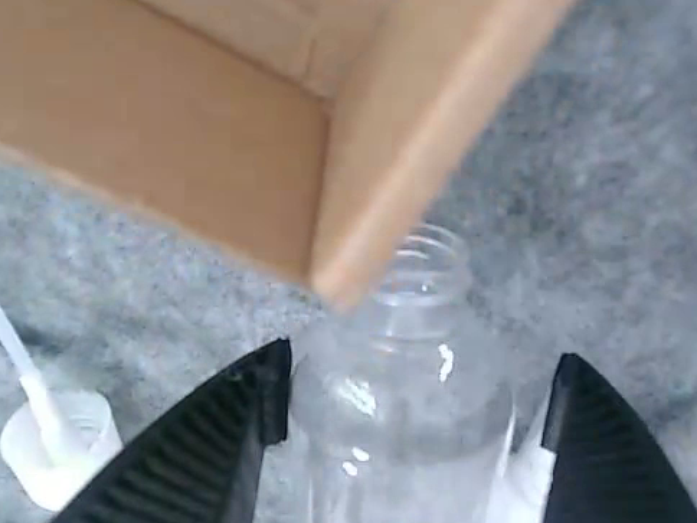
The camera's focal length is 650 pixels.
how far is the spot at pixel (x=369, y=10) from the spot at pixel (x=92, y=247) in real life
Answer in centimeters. 7.6 cm.
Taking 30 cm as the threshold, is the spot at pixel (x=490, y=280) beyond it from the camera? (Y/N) N.
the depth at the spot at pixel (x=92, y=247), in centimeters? 13.7 cm.
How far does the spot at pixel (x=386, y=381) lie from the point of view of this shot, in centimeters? 12.6 cm.
